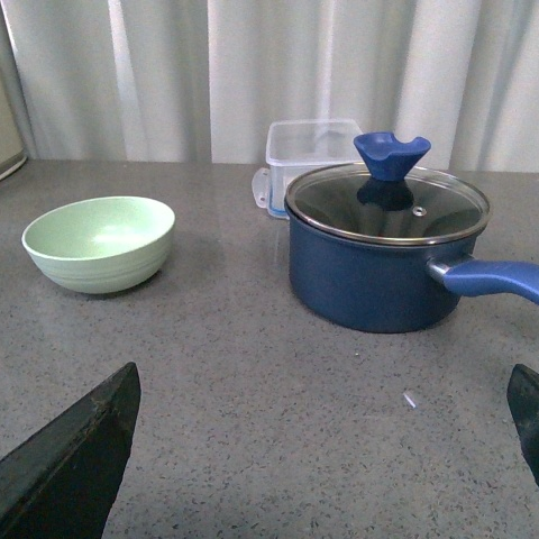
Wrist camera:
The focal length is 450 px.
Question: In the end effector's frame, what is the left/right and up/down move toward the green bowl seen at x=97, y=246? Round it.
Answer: Left 20 cm / down 14 cm

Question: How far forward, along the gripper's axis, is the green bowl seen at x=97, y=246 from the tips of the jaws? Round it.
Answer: 35 cm

